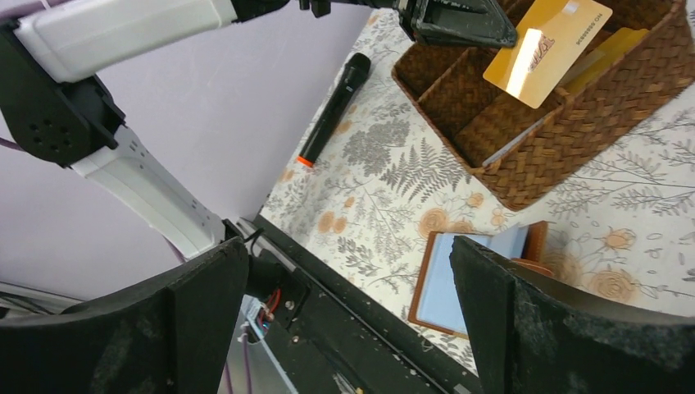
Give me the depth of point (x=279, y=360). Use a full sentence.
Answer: From the viewpoint of this photo, point (x=279, y=360) is 0.507 m away.
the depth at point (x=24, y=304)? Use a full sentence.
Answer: From the viewpoint of this photo, point (x=24, y=304) is 0.649 m away.
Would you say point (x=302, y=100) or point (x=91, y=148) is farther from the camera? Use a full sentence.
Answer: Between point (x=302, y=100) and point (x=91, y=148), the one lying at greater depth is point (x=302, y=100).
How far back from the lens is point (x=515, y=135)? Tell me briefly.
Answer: Looking through the camera, point (x=515, y=135) is about 0.384 m away.
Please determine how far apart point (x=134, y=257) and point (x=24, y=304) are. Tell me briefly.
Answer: The distance separating point (x=134, y=257) and point (x=24, y=304) is roughly 0.187 m.
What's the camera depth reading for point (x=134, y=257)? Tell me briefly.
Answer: Point (x=134, y=257) appears at a camera distance of 0.752 m.
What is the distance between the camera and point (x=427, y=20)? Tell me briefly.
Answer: The picture puts point (x=427, y=20) at a depth of 0.299 m.
